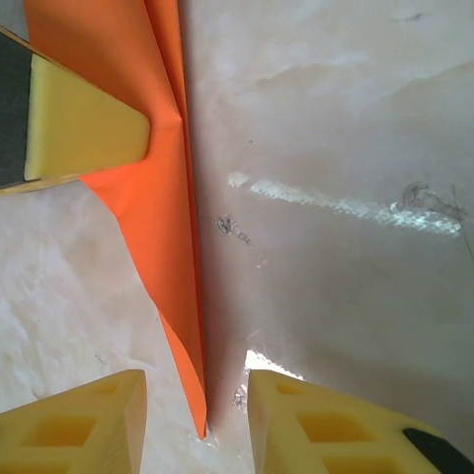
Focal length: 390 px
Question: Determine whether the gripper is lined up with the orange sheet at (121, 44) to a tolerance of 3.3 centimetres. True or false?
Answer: false

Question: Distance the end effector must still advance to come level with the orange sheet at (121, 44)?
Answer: Looks like 7.0 centimetres.

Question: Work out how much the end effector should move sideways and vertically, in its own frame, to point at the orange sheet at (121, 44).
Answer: Shift 2.4 centimetres to the left and 7.5 centimetres up.

